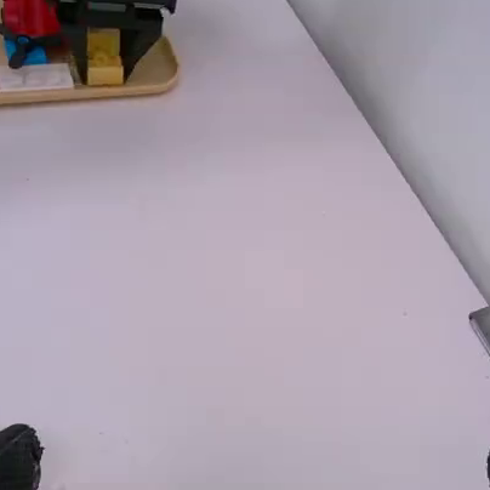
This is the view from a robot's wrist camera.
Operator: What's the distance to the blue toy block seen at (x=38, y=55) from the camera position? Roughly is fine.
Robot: 43 centimeters
